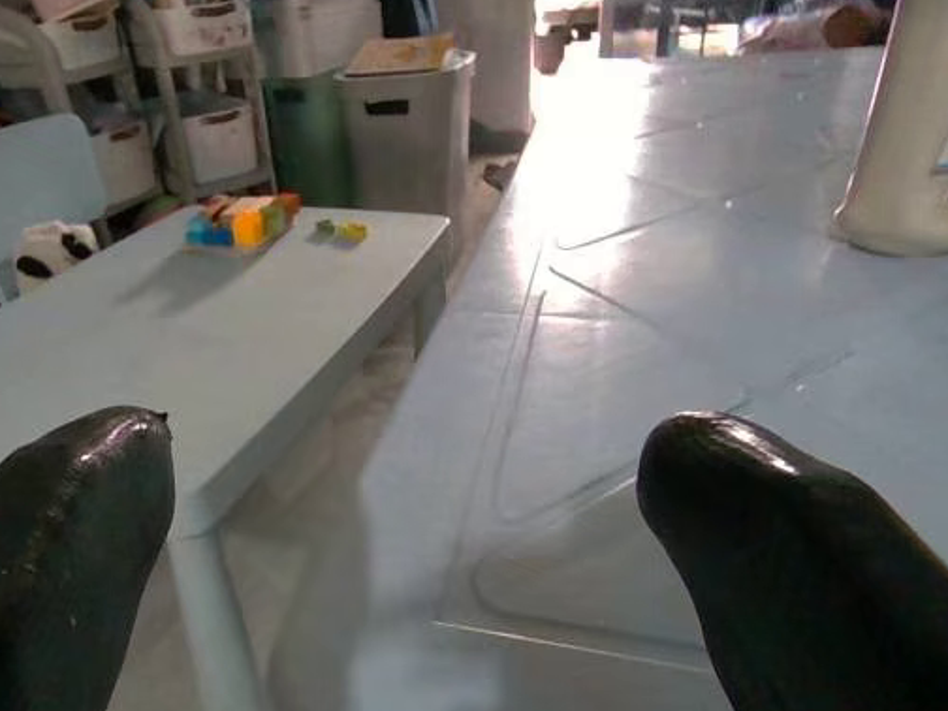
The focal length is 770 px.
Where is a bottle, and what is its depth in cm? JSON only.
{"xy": [903, 202], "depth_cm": 26.3}
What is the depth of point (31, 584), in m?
0.063
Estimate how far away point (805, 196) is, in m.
0.353
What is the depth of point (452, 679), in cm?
13.4
